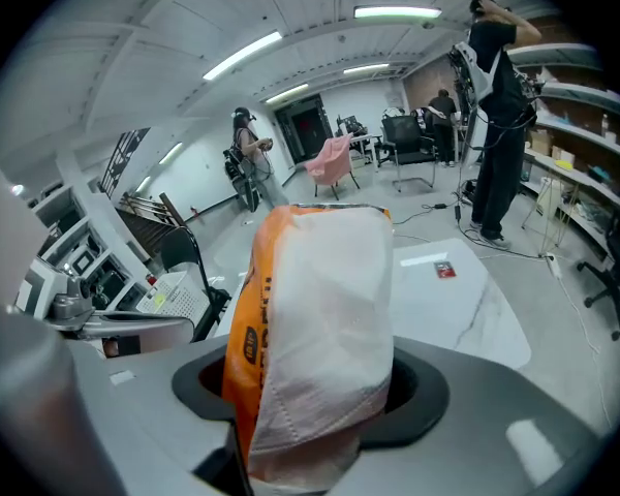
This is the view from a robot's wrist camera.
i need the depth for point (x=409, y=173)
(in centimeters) 235 cm or so.
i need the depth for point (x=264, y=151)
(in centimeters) 169 cm or so.
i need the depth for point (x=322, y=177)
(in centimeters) 216 cm or so.
